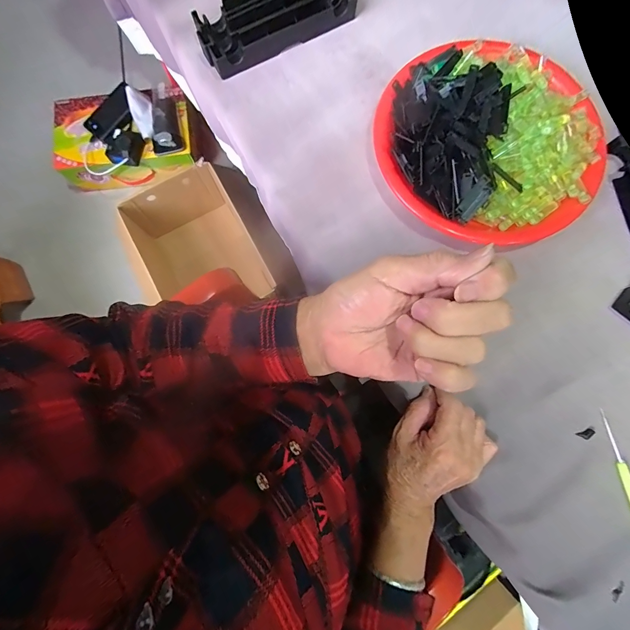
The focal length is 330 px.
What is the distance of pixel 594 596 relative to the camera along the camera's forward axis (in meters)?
0.312

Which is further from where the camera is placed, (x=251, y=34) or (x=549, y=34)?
(x=549, y=34)

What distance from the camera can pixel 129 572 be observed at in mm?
150

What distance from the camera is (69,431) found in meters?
0.185

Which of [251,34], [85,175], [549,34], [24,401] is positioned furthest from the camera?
[85,175]

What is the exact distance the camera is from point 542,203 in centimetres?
37.3

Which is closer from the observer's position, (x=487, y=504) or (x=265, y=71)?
(x=487, y=504)

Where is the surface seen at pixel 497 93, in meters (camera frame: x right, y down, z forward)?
(0.201, -0.243, 0.365)

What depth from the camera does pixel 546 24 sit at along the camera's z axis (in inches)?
19.57

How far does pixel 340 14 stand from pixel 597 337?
50.5 cm

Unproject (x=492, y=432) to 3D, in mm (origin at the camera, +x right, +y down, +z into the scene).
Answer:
(182, 121, 342)

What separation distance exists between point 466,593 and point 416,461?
0.610 m

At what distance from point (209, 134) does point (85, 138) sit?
31.4cm

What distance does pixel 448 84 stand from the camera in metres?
0.375

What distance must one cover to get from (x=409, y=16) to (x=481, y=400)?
506mm

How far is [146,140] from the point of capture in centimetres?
87.3

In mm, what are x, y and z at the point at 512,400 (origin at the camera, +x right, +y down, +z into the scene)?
(207, 90, 349)

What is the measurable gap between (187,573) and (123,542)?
3.7cm

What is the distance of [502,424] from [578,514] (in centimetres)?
11.0

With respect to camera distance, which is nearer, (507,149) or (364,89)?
(507,149)

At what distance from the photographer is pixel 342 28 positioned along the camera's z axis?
445 millimetres

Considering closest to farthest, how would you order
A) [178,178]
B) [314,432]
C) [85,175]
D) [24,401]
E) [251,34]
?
[24,401], [314,432], [251,34], [178,178], [85,175]

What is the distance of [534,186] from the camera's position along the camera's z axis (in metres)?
0.374
